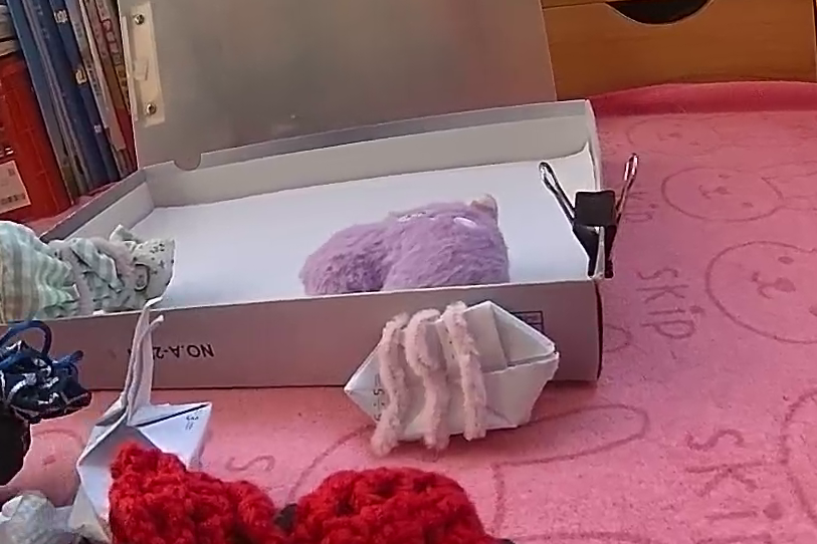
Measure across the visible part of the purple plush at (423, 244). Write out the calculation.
True size ≈ 7.0 cm
Edge pixels: (314, 251), (503, 239)
Size in the image = √((503 − 314)² + (251 − 239)²) = 189 px
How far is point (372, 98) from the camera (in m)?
0.493
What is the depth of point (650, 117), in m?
0.452
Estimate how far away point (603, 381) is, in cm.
22.6
